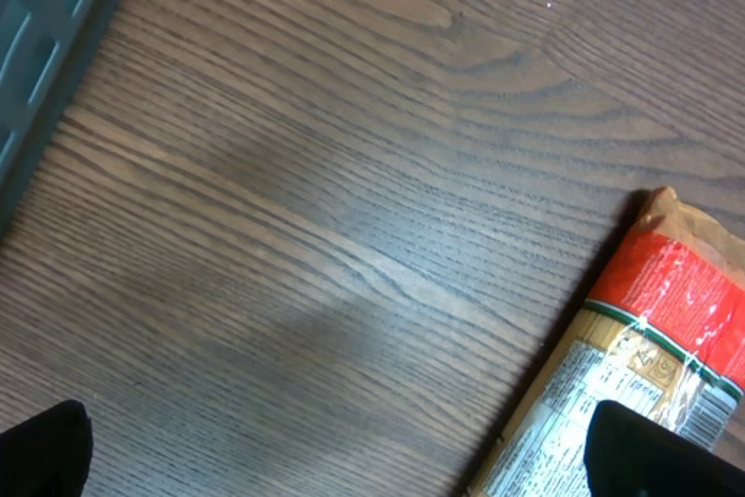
Q1. Which way should I slide the crop box to centre the packet located at (677, 330), right or left?
A1. right

Q2. Suppose you stand behind the camera facing the same way. Which shoulder, right or left, is the barcode located at (712, 406) closer to?
A2. right

